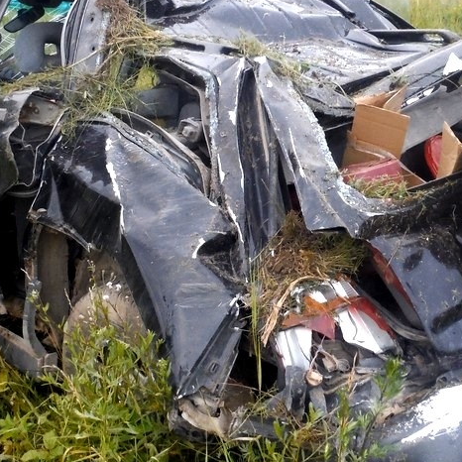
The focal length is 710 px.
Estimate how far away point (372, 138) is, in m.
2.43
